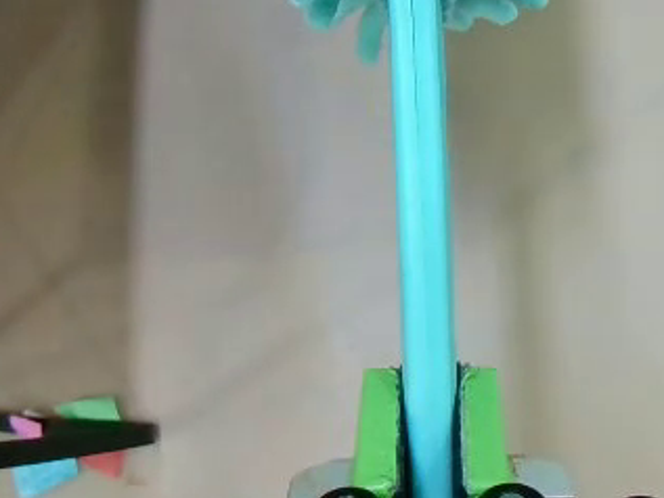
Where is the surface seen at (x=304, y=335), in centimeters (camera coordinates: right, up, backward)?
(-1.3, -4.1, -36.2)

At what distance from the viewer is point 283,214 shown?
0.373 m

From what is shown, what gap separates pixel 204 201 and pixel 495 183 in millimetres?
148

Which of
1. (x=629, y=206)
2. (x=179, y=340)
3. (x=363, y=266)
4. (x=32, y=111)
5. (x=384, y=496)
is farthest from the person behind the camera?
(x=32, y=111)

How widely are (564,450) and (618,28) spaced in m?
0.198

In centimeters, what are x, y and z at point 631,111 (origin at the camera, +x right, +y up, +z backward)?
(13.7, 6.2, -32.6)

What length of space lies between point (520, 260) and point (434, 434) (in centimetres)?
21.5

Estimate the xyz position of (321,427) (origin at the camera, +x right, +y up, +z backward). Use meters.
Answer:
(-0.006, -0.085, -0.354)

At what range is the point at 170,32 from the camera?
0.409 m

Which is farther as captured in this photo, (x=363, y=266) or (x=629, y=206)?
(x=363, y=266)

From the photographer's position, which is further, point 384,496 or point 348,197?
point 348,197

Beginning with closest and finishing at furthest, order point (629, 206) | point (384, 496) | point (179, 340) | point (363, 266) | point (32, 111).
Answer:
point (384, 496), point (629, 206), point (363, 266), point (179, 340), point (32, 111)

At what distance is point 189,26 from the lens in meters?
0.406

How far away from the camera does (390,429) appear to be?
0.423ft

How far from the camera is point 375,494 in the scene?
110 mm

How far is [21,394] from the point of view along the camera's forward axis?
413mm

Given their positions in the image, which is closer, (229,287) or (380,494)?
(380,494)

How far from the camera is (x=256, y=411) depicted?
365 mm

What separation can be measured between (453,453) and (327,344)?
0.745 ft

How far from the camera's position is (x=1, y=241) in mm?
430

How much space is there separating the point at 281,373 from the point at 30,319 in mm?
160

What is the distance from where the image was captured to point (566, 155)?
33.4cm

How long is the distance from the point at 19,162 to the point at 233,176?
149 millimetres
